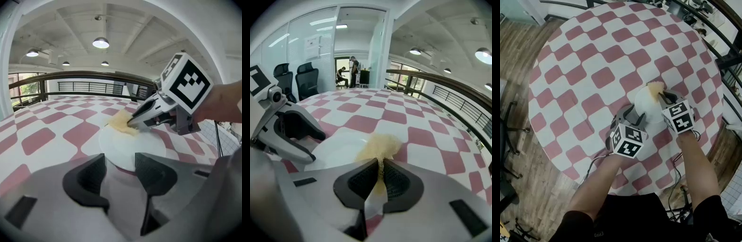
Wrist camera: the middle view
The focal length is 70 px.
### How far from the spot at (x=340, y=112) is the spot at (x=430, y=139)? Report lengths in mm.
around 299 mm

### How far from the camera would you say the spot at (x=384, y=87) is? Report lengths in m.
around 1.504 m

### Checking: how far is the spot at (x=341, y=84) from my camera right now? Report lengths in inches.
around 129.4 in

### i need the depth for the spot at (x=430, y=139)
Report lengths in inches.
around 5.8 in

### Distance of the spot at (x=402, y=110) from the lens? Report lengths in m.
around 0.270 m

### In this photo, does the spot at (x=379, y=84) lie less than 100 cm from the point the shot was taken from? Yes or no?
no

